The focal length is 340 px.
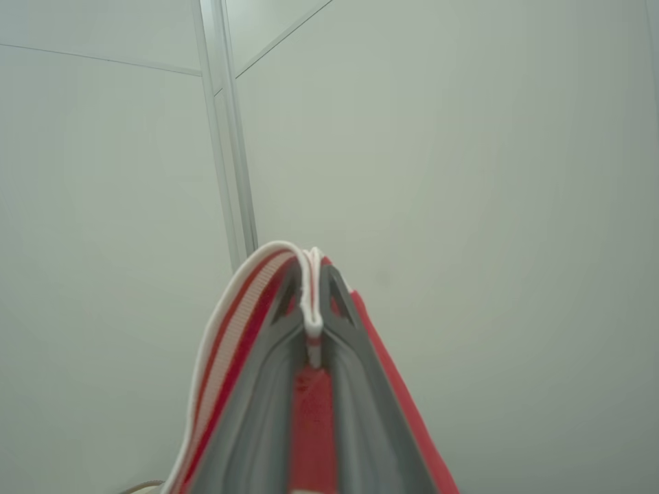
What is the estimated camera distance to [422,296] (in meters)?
0.674

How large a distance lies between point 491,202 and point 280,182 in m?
0.506

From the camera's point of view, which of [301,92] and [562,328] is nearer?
[562,328]

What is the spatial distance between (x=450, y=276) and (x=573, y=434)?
30.4 centimetres

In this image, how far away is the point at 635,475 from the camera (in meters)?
0.501

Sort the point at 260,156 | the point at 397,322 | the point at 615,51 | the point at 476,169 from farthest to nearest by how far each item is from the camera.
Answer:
1. the point at 260,156
2. the point at 397,322
3. the point at 476,169
4. the point at 615,51

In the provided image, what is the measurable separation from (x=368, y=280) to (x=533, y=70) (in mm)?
461

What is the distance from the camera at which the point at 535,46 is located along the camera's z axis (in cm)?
49.3

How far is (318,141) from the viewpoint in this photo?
77.3 cm

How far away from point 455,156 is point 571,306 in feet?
0.951

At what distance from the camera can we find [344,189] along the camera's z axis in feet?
2.455

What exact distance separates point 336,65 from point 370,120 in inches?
5.86

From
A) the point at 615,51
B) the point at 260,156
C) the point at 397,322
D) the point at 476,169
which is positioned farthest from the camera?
the point at 260,156

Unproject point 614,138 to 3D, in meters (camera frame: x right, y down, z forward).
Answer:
(0.371, -0.142, 0.458)

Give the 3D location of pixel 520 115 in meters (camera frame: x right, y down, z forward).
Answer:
(0.282, -0.195, 0.519)

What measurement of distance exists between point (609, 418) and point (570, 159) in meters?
0.383

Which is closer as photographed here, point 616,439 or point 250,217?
point 616,439

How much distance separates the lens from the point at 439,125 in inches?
23.49

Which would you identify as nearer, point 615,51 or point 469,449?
point 615,51

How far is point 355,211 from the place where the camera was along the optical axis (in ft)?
2.417

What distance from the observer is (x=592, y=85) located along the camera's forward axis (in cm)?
46.2

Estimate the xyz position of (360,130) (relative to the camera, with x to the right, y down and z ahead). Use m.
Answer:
(0.061, -0.239, 0.699)

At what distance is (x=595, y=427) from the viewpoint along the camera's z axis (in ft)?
1.728
